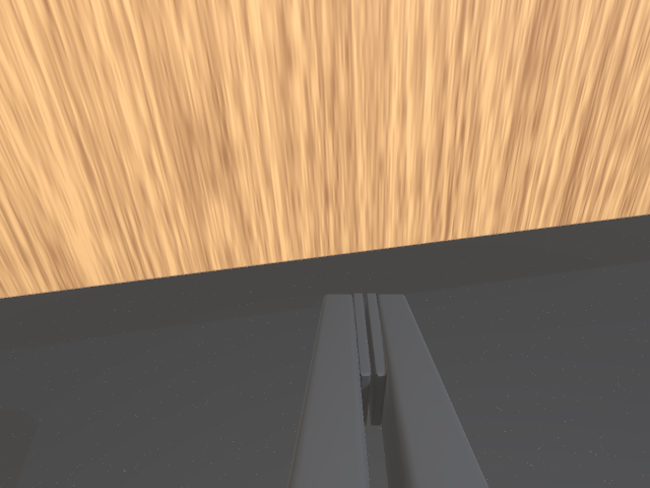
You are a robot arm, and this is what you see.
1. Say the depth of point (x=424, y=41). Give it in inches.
Approx. 9 in
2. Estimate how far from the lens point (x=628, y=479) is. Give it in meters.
Approx. 0.40 m
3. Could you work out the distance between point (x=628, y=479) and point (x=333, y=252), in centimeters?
Approx. 34 cm
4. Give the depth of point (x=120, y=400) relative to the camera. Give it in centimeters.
Approx. 50 cm
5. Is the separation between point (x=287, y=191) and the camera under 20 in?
Yes
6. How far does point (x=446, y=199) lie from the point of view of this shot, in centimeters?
Approx. 27 cm
